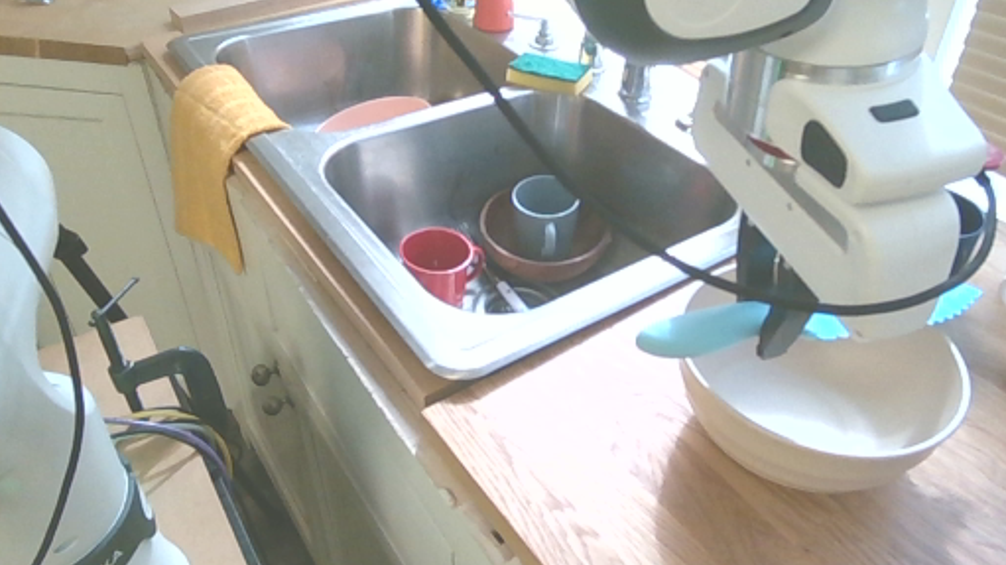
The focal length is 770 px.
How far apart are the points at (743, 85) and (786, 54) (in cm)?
3.0
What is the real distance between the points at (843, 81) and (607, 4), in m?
0.122
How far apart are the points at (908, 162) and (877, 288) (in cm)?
6.0
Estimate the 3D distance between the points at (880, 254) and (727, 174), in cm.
14.4
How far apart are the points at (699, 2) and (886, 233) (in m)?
0.135
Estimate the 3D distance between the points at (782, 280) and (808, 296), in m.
0.020
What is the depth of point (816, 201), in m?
0.391
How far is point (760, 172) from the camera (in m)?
0.436
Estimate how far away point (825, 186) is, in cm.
35.9
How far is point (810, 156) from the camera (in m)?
0.356
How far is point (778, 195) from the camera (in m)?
0.421
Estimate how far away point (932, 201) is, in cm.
34.3
